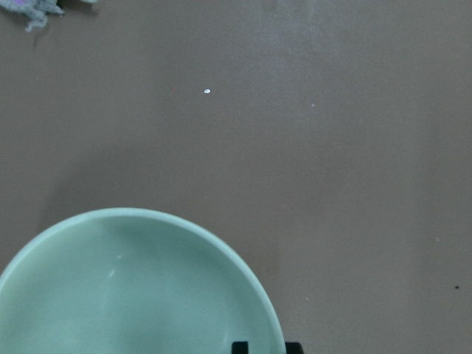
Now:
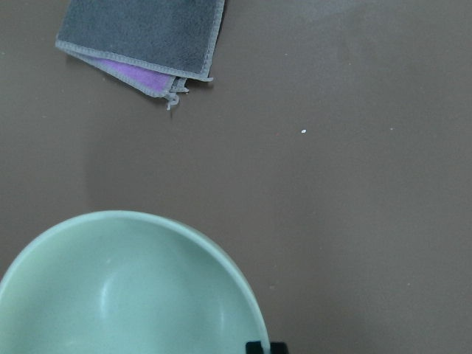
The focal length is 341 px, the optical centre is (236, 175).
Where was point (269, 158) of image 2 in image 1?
[159, 120]
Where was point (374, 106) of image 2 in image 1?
[296, 73]
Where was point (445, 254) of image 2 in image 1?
[354, 264]
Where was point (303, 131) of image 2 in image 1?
[207, 91]
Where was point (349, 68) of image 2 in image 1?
[273, 20]
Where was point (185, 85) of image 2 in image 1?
[58, 3]
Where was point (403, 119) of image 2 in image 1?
[327, 95]
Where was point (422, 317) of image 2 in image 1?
[318, 338]
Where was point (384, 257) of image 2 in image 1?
[283, 261]
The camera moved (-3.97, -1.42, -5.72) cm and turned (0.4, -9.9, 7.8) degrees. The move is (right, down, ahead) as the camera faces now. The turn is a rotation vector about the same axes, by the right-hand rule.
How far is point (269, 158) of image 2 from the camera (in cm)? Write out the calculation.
Match in image 1: (159, 120)
Lens distortion: small
Corrected for the turn = (159, 120) rotated by (-0.4, 9.9, -7.8) degrees = (213, 131)
Shift in x = 213 − 269 = -56 px
Pixels from centre = 213 − 236 = -23 px
Depth = (focal length × move right − pixels from centre × move ahead) ÷ shift = (341 × (-3.97) − (-23) × (-5.72)) ÷ (-56) = (-1353.77 − 131.56) ÷ (-56) = -1485.33 ÷ (-56) = 26.5 cm
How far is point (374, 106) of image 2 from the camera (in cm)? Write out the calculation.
Match in image 1: (296, 73)
Lens distortion: small
Corrected for the turn = (296, 73) rotated by (-0.4, 9.9, -7.8) degrees = (344, 60)
Shift in y = 60 − 106 = -46 px
Pixels from centre = 60 − 175 = -115 px
Depth = (focal length × move down − pixels from centre × move ahead) ÷ shift = (341 × (-1.42) − (-115) × (-5.72)) ÷ (-46) = (-484.22 − 657.8) ÷ (-46) = -1142.02 ÷ (-46) = 24.8 cm
